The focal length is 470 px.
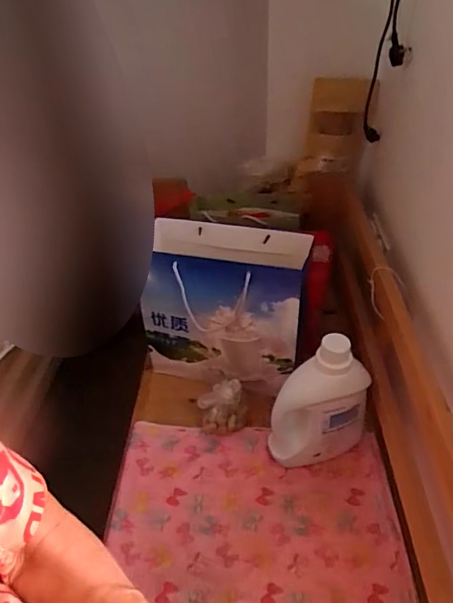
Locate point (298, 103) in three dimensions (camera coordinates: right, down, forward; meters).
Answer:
(0.175, -0.482, 1.131)

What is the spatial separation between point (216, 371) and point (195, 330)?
0.120 m

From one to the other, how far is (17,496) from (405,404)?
68.8 cm

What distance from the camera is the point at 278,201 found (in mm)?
1167

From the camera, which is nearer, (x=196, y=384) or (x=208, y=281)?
(x=208, y=281)

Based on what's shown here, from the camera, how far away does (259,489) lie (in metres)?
0.833

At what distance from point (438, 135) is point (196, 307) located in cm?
85.1

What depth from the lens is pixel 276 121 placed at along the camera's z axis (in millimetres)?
1196

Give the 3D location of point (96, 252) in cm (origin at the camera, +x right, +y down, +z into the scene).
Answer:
(-23.5, -8.9, 84.2)

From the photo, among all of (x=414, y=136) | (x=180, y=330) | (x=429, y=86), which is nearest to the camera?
(x=180, y=330)

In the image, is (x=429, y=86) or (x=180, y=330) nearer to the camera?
(x=180, y=330)

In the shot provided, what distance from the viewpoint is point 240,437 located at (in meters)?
0.915

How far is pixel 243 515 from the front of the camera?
2.617ft

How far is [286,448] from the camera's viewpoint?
2.756ft

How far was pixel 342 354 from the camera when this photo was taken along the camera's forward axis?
748 millimetres

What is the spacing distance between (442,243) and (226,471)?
3.509ft

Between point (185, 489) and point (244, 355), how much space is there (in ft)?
0.904

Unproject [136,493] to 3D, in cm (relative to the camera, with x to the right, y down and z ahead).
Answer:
(-16.3, 34.6, 84.0)

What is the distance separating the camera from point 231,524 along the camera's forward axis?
0.786m

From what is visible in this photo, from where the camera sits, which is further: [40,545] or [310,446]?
[310,446]

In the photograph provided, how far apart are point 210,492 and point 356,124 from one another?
86.4 centimetres

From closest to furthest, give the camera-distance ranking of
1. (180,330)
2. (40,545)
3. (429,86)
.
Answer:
1. (40,545)
2. (180,330)
3. (429,86)

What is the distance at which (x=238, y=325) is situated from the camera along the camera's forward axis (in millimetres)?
901
